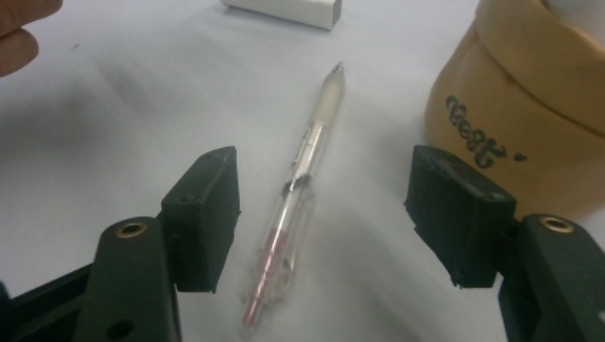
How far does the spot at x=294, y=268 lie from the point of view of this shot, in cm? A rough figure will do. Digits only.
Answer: 12
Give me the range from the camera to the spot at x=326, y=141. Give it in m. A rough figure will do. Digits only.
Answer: 0.16
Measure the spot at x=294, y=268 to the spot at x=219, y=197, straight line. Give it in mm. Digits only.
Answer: 54
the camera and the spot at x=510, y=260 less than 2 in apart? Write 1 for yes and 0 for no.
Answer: 0
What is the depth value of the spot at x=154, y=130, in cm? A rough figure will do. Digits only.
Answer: 17
